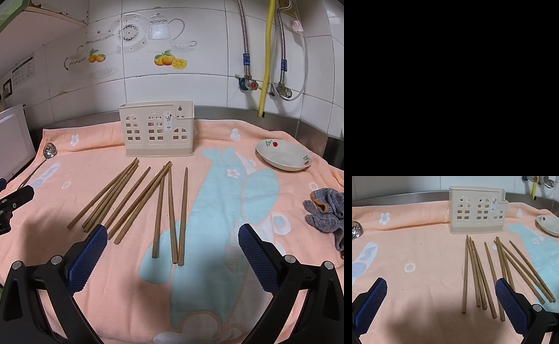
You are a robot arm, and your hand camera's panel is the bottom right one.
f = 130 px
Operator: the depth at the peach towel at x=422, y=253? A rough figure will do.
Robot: 0.33 meters or so.
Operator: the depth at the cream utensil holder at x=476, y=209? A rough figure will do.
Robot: 0.38 meters or so.
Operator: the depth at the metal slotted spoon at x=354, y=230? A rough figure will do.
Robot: 0.36 meters or so.
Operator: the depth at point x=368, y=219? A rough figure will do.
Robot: 0.39 meters or so.
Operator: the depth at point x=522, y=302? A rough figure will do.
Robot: 0.08 meters or so.
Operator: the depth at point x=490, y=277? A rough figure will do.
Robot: 0.28 meters or so.
